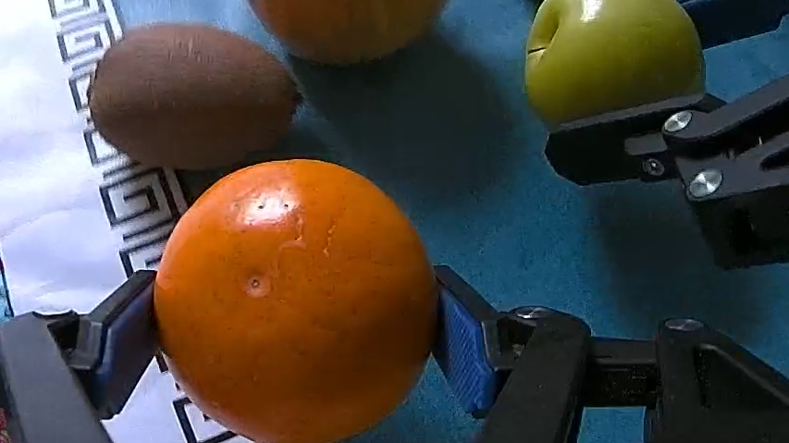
To shove the kiwi toward the middle of the image, which side of it do you press on, right or left? Format: JSON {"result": "left"}
Pushing the kiwi leftward: does that bring it nearer the image centre? Format: JSON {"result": "no"}
